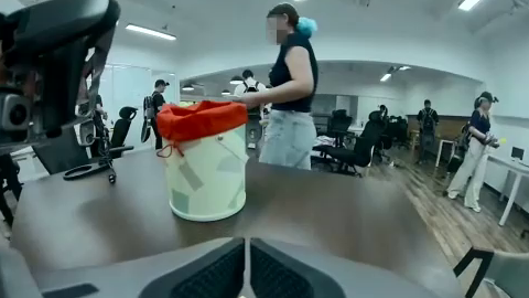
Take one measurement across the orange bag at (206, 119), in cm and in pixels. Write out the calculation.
Actual size ≈ 16.5 cm
Opposite edges: (157, 124), (247, 116)
Apparent size = √((247 - 157)² + (124 - 116)²) = 90 px
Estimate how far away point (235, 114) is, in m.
0.286
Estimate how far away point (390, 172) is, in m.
2.619
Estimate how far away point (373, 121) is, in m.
2.066
